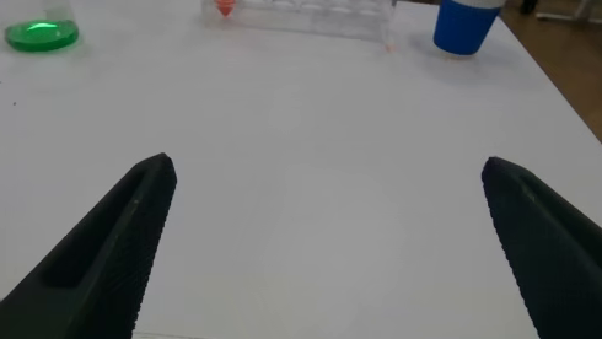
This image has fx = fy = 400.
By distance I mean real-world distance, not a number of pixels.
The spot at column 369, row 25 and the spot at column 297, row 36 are 9.4 centimetres apart.
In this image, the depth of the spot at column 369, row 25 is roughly 52.3 centimetres.
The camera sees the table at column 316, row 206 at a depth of 30.3 centimetres.
